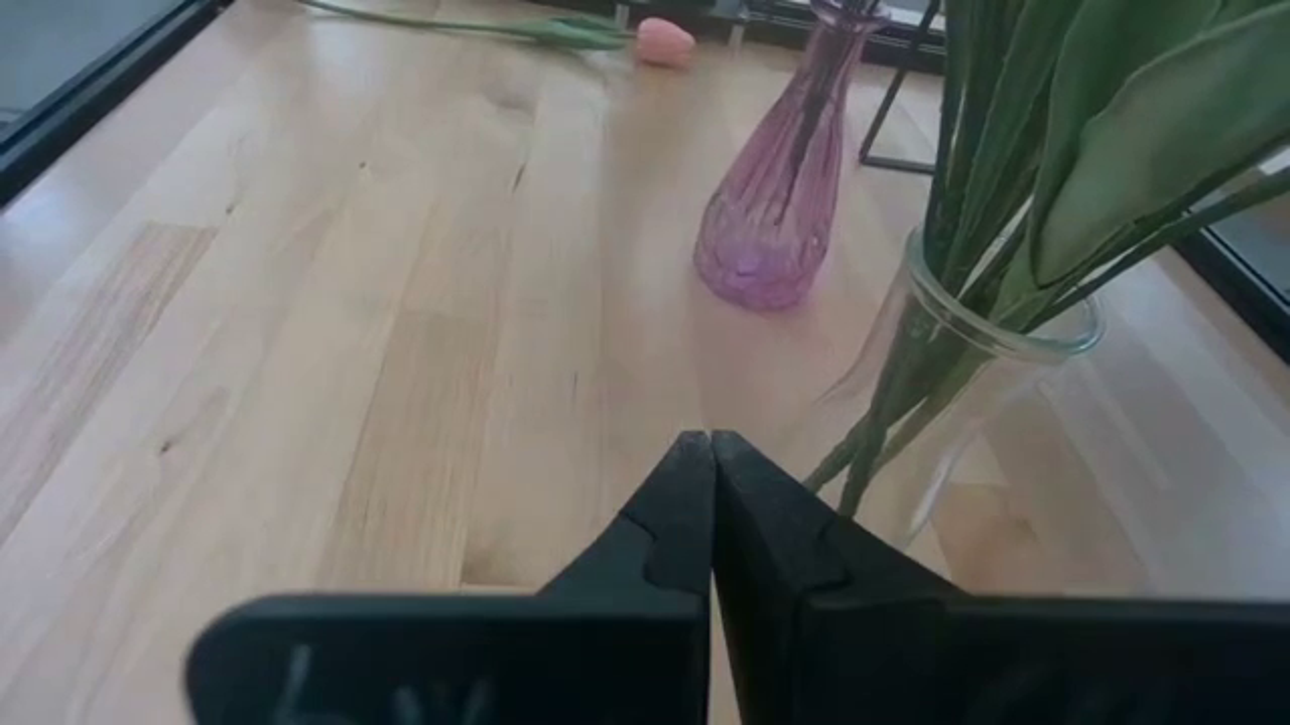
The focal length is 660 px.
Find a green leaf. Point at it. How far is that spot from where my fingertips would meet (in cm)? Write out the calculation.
Where the fingertips would meet: pixel (714, 473), depth ≈ 10.9 cm
Green leaf: pixel (1198, 109), depth ≈ 7.2 cm
Forward = object depth − fingertip depth = 7.2 − 10.9 = -3.7 cm
Right of the fingertips ≈ 5.0 cm
Down from the fingertips ≈ -4.6 cm
Straight-line distance = √(forward² + right² + down²) = √((-3.7)² + 5.0² + (-4.6)²) = 7.7 cm
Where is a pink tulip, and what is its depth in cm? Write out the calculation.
Pixel: (666, 43)
Opposite edges: (638, 38), (691, 48)
Size in the image = √((691 − 638)² + (48 − 38)²) = 54 px
Actual size ≈ 4.4 cm
Depth = focal length × actual size ÷ size in the image = 660 × 4.4 ÷ 54 = 53.8 cm
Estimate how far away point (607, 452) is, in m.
0.269
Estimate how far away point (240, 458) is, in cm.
23.7
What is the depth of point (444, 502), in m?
0.240
